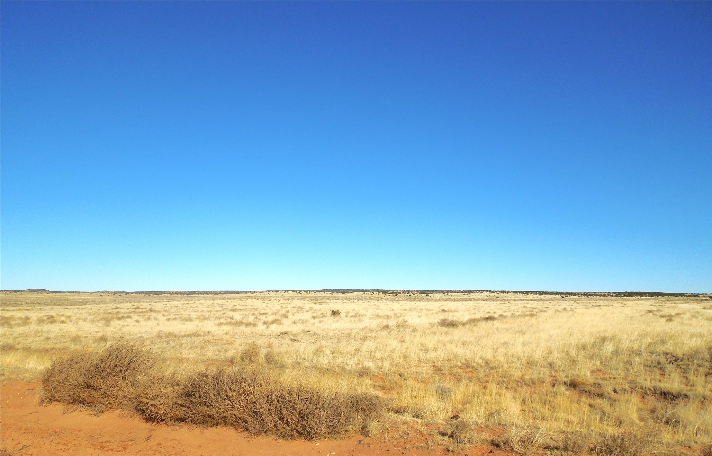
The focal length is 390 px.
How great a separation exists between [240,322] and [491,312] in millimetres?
23195

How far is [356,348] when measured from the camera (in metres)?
16.9

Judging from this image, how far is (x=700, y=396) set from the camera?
941 cm

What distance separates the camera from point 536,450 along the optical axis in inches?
247

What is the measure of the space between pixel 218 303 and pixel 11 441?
51.2 meters

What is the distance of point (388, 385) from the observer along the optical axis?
11.4m

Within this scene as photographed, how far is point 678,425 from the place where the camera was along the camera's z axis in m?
7.46

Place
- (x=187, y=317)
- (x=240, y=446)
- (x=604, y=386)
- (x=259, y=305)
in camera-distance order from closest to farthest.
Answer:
(x=240, y=446), (x=604, y=386), (x=187, y=317), (x=259, y=305)

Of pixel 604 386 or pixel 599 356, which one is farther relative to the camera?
pixel 599 356

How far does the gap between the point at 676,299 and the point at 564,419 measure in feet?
311

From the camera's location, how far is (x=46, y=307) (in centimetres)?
4772

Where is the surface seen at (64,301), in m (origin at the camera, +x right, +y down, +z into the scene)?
(-51.34, 12.89, 68.12)

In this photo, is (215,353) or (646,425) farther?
(215,353)

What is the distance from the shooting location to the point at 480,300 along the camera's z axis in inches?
2842

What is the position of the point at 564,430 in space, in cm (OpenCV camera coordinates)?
(387, 376, 718)

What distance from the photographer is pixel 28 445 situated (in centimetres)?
699

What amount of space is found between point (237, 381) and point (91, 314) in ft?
118

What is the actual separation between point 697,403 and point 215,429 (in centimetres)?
1049

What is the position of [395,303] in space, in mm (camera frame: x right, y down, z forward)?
(5912, 11228, 57312)

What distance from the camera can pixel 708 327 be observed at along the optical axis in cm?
1975

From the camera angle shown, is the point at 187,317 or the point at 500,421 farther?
the point at 187,317

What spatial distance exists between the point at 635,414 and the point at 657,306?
4672 centimetres

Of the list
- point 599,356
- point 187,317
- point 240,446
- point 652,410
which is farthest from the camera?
point 187,317
